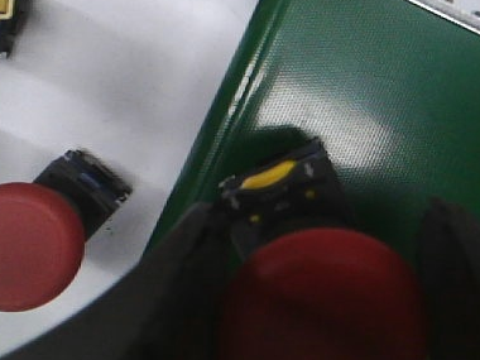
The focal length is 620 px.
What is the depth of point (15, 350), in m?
0.072
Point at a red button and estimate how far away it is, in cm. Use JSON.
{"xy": [14, 252], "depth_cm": 18.3}
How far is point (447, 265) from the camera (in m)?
0.111
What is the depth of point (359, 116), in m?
0.204
